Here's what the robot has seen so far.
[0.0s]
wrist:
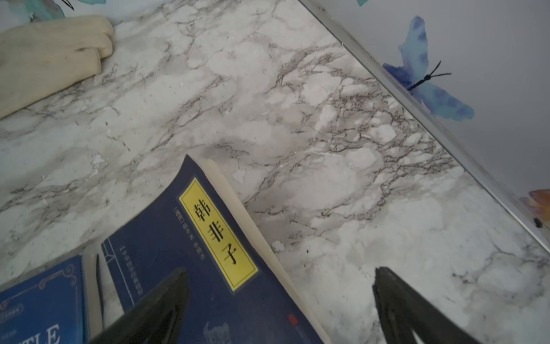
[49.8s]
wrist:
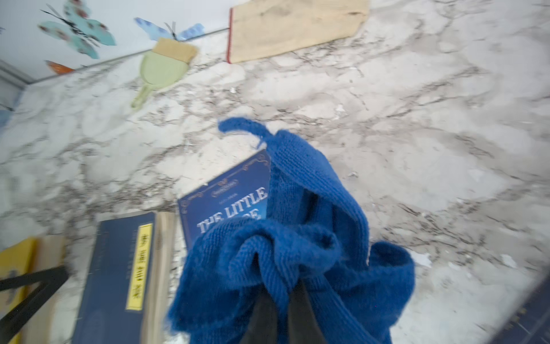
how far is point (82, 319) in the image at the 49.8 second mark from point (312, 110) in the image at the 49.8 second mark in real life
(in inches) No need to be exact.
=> 15 inches.
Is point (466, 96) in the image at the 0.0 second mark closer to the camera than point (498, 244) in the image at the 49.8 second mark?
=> No.
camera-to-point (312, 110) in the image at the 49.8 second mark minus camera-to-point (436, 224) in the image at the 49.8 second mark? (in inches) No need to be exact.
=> 3 inches.
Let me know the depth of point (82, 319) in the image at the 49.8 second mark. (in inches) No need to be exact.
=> 9 inches.
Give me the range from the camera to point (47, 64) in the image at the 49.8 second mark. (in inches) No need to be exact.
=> 19 inches.
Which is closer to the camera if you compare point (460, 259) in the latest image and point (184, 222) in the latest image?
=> Point (460, 259) in the latest image.
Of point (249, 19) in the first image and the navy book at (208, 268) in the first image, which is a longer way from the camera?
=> Point (249, 19) in the first image.
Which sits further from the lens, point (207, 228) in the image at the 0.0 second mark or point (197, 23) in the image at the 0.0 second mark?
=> Point (197, 23) in the image at the 0.0 second mark.
